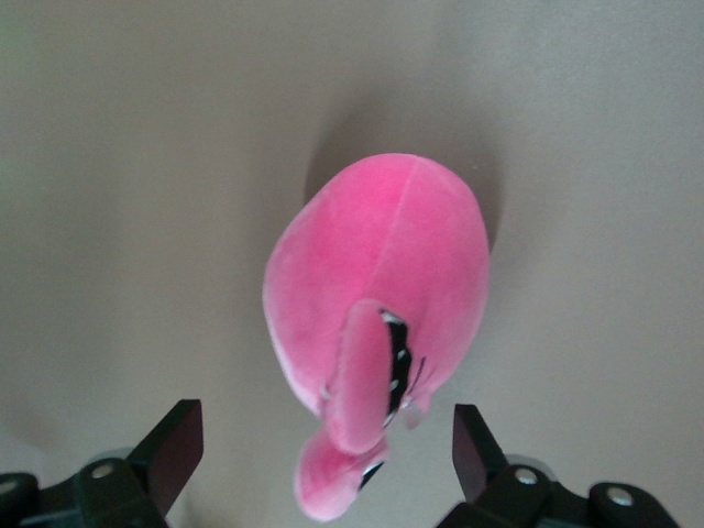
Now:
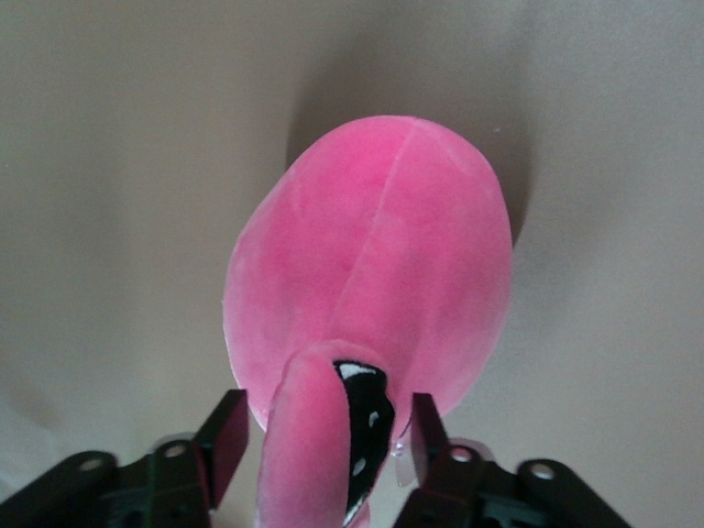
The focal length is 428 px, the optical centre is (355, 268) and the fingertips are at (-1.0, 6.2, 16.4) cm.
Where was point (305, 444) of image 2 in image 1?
[366, 355]
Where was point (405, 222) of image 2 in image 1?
[415, 227]
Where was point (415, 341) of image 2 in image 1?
[423, 312]
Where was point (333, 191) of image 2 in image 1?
[362, 205]
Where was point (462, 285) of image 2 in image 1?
[455, 274]
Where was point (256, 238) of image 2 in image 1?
[301, 238]
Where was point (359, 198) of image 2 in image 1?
[381, 210]
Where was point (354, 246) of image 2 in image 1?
[379, 243]
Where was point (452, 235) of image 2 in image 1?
[448, 238]
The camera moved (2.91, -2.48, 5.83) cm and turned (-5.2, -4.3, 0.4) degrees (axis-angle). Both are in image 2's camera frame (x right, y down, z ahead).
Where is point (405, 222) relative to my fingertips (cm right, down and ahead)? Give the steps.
Same point in image 1: (415, 227)
Lens distortion: small
With the camera's turn undone = (415, 227) rotated by (5.2, 4.3, -0.4) degrees = (449, 186)
Parallax in x = 449 - 405 = 44 px
Pixels from centre = 449 - 355 = 94 px
Depth = (focal length * move right - pixels from centre * move ahead) / parallax = (428 * 2.91 - 94 * 5.83) / 44 = (1245.48 - 548.02) / 44 = 697.46 / 44 = 15.9 cm
Right of the camera = (x - centre x) * depth / focal length = (405 - 355) * 15.9 / 428 = 1.9 cm
Down from the camera = (y - centre y) * depth / focal length = (222 - 268) * 15.9 / 428 = -1.7 cm
From the fingertips = (right, down, depth) - fingertips = (1.9, -1.7, 15.9) - (-1.0, 6.2, 16.4) = (2.9, -7.9, -0.5) cm
Is that point where the fingertips would close? no
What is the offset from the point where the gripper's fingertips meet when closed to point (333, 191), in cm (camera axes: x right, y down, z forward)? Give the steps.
Same point in image 1: (362, 205)
Lens distortion: small
With the camera's turn undone = (362, 205) rotated by (5.2, 4.3, -0.4) degrees = (394, 164)
Parallax in x = 394 - 333 = 61 px
Pixels from centre = 394 - 355 = 39 px
Depth = (focal length * move right - pixels from centre * move ahead) / parallax = (428 * 2.91 - 39 * 5.83) / 61 = (1245.48 - 227.37) / 61 = 1018.11 / 61 = 16.7 cm
Right of the camera = (x - centre x) * depth / focal length = (333 - 355) * 16.7 / 428 = -0.9 cm
Down from the camera = (y - centre y) * depth / focal length = (191 - 268) * 16.7 / 428 = -3.0 cm
From the fingertips = (right, down, depth) - fingertips = (-0.9, -3.0, 16.7) - (-1.0, 6.2, 16.4) = (0.1, -9.2, 0.3) cm
Is that point where the fingertips would close? no
